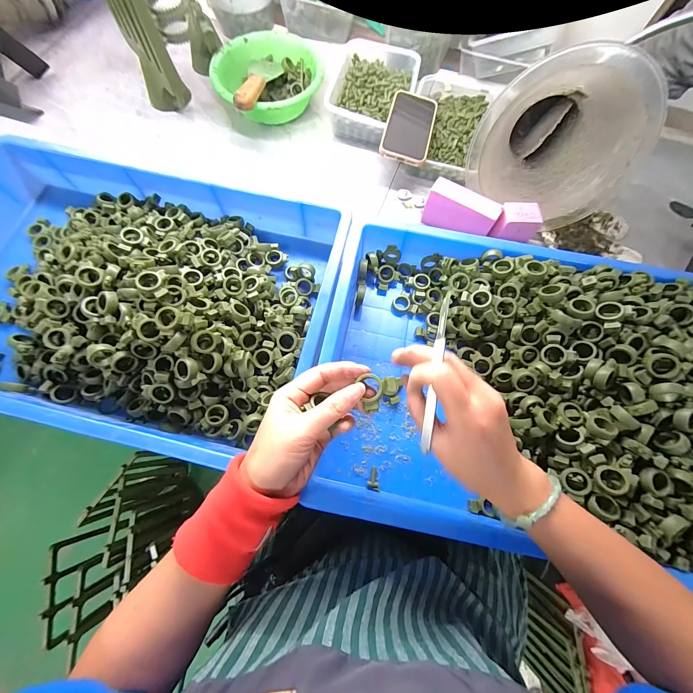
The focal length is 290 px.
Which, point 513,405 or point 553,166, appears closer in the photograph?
point 513,405

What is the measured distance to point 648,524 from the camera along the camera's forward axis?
11.46 inches

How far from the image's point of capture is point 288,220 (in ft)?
1.51

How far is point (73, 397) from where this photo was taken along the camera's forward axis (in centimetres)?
37.9

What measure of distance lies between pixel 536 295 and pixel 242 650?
0.47 meters

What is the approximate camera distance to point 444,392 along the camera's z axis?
221 mm

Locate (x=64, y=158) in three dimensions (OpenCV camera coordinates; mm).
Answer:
(-414, -276, 429)

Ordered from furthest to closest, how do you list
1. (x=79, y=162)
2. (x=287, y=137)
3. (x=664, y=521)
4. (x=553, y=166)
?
(x=287, y=137) > (x=553, y=166) > (x=79, y=162) > (x=664, y=521)

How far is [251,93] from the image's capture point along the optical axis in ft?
1.61

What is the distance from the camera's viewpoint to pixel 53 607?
0.67 meters

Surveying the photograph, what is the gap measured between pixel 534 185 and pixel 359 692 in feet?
2.15

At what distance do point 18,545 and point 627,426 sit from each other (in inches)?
70.34

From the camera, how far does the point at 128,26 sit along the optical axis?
19.05 inches

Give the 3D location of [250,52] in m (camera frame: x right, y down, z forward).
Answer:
(-0.187, -0.573, 0.571)

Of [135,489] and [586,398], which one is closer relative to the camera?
[586,398]

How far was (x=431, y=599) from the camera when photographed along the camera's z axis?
12.05 inches

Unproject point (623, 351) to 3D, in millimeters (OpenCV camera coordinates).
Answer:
(319, 5, 337)

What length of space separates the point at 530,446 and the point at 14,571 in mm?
1727

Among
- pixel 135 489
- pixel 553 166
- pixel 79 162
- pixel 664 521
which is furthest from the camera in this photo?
pixel 135 489

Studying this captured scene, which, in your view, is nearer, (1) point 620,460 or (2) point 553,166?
(1) point 620,460

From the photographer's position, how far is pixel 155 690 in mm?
232

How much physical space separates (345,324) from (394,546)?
320 mm

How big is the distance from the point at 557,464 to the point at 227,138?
737 millimetres
